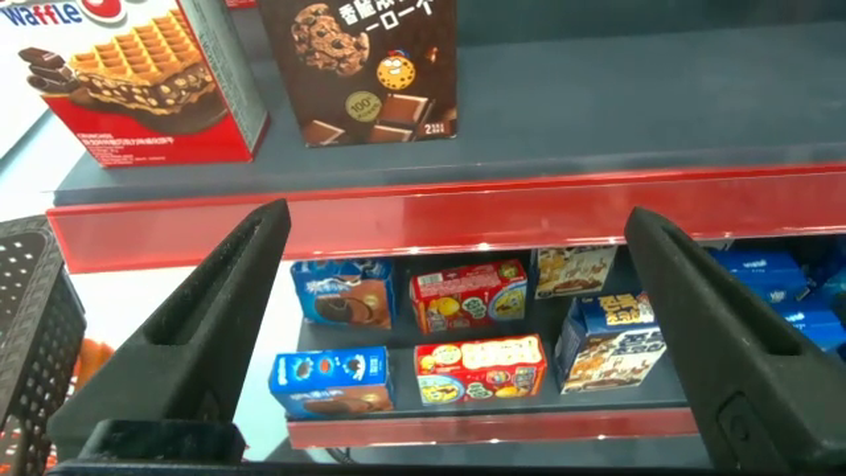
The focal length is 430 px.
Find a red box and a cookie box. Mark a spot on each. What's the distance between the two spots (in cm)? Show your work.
Red box: at (480, 369), depth ≈ 45.9 cm
Cookie box: at (331, 384), depth ≈ 45.1 cm
Gap in the image plane ≈ 15.8 cm
Depth gap = 45.9 − 45.1 = 0.8 cm
Distance = √(gap in the image plane² + depth gap²) = √(15.8² + 0.8²) = 15.8 cm
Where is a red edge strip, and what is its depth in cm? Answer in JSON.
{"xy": [662, 422], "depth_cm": 49.7}
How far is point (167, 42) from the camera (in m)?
0.187
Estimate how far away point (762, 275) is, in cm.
46.5
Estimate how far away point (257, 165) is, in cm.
23.1
